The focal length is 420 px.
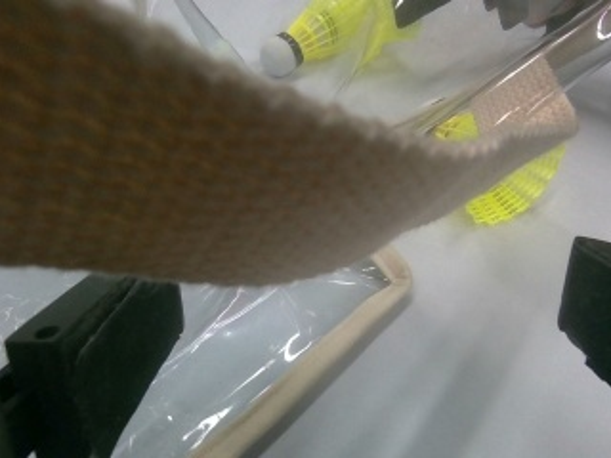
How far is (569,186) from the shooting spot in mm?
242

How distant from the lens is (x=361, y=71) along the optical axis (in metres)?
0.32

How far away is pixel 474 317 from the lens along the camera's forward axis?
17.7 cm

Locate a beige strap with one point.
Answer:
[163,180]

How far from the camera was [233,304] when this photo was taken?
0.560 feet

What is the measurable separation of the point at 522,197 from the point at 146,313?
0.21 meters

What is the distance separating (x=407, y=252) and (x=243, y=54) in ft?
0.70

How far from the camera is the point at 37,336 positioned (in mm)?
59

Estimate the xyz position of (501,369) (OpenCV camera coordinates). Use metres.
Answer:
(0.079, 0.057, 0.163)

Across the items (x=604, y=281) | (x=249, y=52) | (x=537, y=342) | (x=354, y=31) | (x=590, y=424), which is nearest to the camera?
(x=604, y=281)

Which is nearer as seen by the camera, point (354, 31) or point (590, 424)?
point (590, 424)

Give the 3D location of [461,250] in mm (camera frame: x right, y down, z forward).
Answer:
(78, 11, 203)

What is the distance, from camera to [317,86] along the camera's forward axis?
0.974ft

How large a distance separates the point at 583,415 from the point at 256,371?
0.13 m

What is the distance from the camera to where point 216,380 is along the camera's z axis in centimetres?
14.9

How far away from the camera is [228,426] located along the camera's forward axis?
0.13 metres

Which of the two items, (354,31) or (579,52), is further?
(354,31)

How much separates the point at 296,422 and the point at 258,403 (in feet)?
0.06
